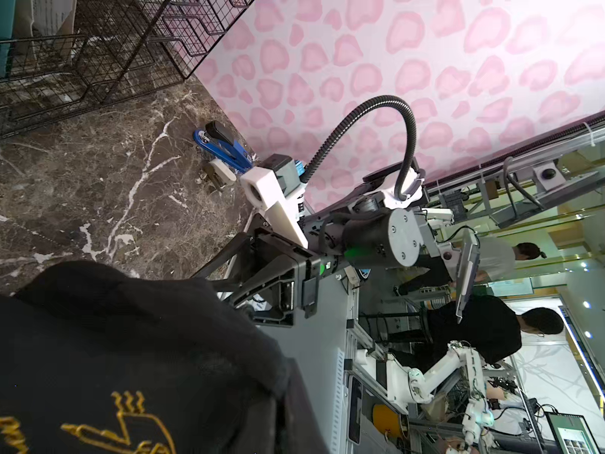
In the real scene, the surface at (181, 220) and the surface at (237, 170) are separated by twenty-two centimetres, point to point.
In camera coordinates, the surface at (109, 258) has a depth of thirty-four centimetres.
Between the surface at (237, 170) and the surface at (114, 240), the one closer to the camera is the surface at (114, 240).
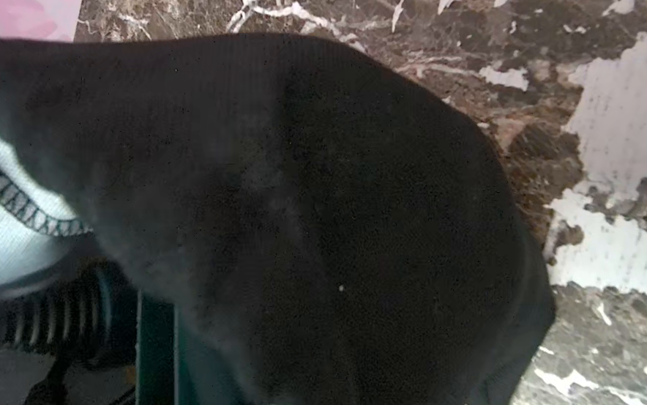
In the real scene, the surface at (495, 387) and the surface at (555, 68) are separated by thirteen centimetres, point to point.
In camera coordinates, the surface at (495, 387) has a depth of twenty-two centimetres.
